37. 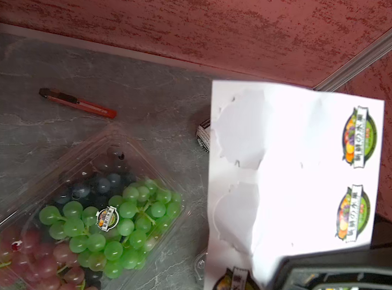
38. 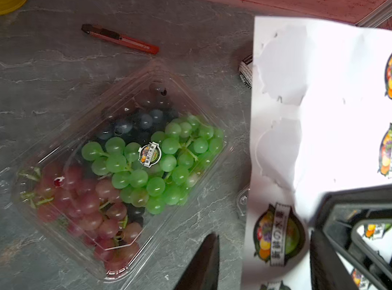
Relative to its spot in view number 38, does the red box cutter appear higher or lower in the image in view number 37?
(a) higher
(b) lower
b
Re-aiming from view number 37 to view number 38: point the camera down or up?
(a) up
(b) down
b
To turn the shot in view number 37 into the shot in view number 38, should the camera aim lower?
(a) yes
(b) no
a
